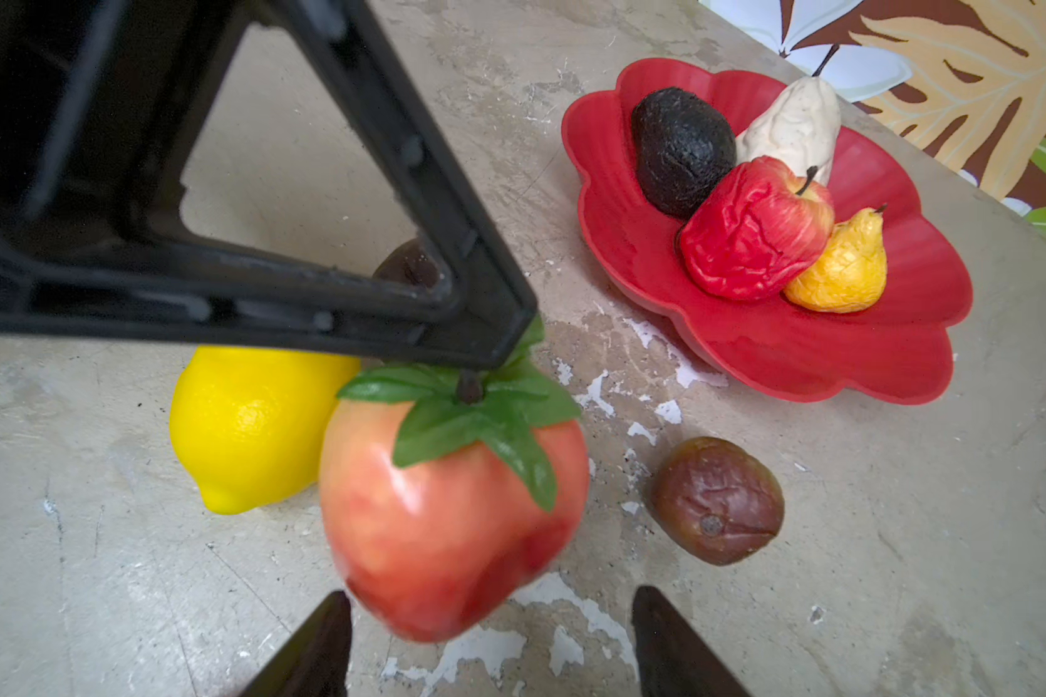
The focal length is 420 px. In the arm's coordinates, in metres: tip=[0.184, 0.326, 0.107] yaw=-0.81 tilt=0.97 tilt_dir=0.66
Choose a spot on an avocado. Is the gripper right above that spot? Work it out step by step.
Avocado: pixel (679, 151)
Going straight down, the gripper lands at: (485, 615)
Gap right in the picture ≈ 0.130 m
Gap up in the picture ≈ 0.239 m
Picture right, in the arm's axes = (cos(yaw), sin(yaw)) = (cos(-0.81), sin(-0.81)) = (0.689, -0.724)
Picture up, in the arm's axes = (-sin(yaw), cos(yaw)) = (0.724, 0.689)
Move = gap right · picture right + gap up · picture up = 0.130 · (0.689, -0.724) + 0.239 · (0.724, 0.689) = (0.263, 0.071) m
New position = tip + move = (0.184, 0.326) + (0.263, 0.071) = (0.447, 0.397) m
Length of the move = √(0.263² + 0.071²) = 0.272 m
Lined up (within 0.02 m)? 0.272 ≥ 0.02, so no
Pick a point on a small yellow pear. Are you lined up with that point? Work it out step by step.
Small yellow pear: pixel (839, 267)
Going straight down, the gripper lands at: (485, 615)
Gap right in the picture ≈ 0.218 m
Gap up in the picture ≈ 0.168 m
Picture right, in the arm's axes = (cos(yaw), sin(yaw)) = (cos(-0.81), sin(-0.81)) = (0.689, -0.724)
Picture up, in the arm's axes = (-sin(yaw), cos(yaw)) = (0.724, 0.689)
Move = gap right · picture right + gap up · picture up = 0.218 · (0.689, -0.724) + 0.168 · (0.724, 0.689) = (0.272, -0.042) m
New position = tip + move = (0.184, 0.326) + (0.272, -0.042) = (0.456, 0.284) m
Length of the move = √(0.272² + (-0.042)²) = 0.275 m
Lined up (within 0.02 m)? 0.275 ≥ 0.02, so no
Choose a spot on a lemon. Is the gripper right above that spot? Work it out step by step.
Lemon: pixel (247, 424)
Going straight down, the gripper lands at: (485, 615)
Gap right in the picture ≈ -0.077 m
Gap up in the picture ≈ 0.055 m
Picture right, in the arm's axes = (cos(yaw), sin(yaw)) = (cos(-0.81), sin(-0.81)) = (0.689, -0.724)
Picture up, in the arm's axes = (-sin(yaw), cos(yaw)) = (0.724, 0.689)
Move = gap right · picture right + gap up · picture up = -0.077 · (0.689, -0.724) + 0.055 · (0.724, 0.689) = (-0.013, 0.094) m
New position = tip + move = (0.184, 0.326) + (-0.013, 0.094) = (0.171, 0.420) m
Length of the move = √((-0.013)² + 0.094²) = 0.095 m
Lined up (within 0.02 m)? 0.095 ≥ 0.02, so no
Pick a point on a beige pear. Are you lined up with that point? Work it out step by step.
Beige pear: pixel (792, 123)
Going straight down, the gripper lands at: (485, 615)
Gap right in the picture ≈ 0.195 m
Gap up in the picture ≈ 0.248 m
Picture right, in the arm's axes = (cos(yaw), sin(yaw)) = (cos(-0.81), sin(-0.81)) = (0.689, -0.724)
Picture up, in the arm's axes = (-sin(yaw), cos(yaw)) = (0.724, 0.689)
Move = gap right · picture right + gap up · picture up = 0.195 · (0.689, -0.724) + 0.248 · (0.724, 0.689) = (0.314, 0.030) m
New position = tip + move = (0.184, 0.326) + (0.314, 0.030) = (0.498, 0.356) m
Length of the move = √(0.314² + 0.030²) = 0.315 m
Lined up (within 0.02 m)? 0.315 ≥ 0.02, so no
